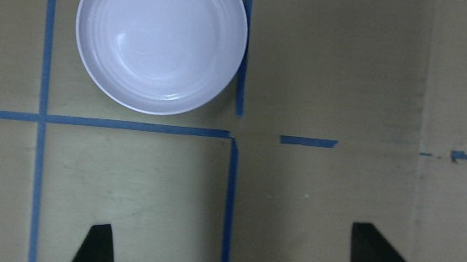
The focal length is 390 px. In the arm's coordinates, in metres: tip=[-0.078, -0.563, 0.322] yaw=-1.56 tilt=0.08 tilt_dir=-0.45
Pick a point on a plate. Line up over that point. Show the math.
Plate: pixel (161, 17)
Where the gripper would land: (204, 124)
Offset right in the image ≈ -0.053 m
Offset up in the image ≈ 0.135 m
Image right, in the arm's axes = (cos(yaw), sin(yaw)) = (cos(-1.56), sin(-1.56)) = (0.011, -1.000)
Image up, in the arm's axes = (-sin(yaw), cos(yaw)) = (1.000, 0.011)
Move = offset right * image right + offset up * image up = -0.053 * (0.011, -1.000) + 0.135 * (1.000, 0.011) = (0.134, 0.054) m
New position = tip + move = (-0.078, -0.563) + (0.134, 0.054) = (0.056, -0.509) m
Distance to move = sqrt(0.134^2 + 0.054^2) = 0.144 m
Lined up already (within 0.02 m)? 0.144 >= 0.02, so no
